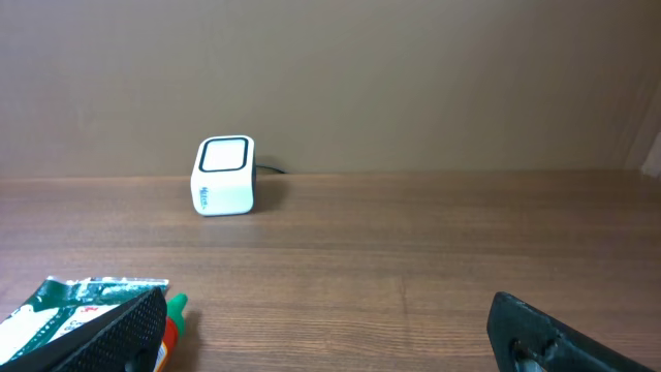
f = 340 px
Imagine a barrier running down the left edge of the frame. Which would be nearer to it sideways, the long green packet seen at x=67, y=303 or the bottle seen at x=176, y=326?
The long green packet.

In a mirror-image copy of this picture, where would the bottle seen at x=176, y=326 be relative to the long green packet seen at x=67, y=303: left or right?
Left.

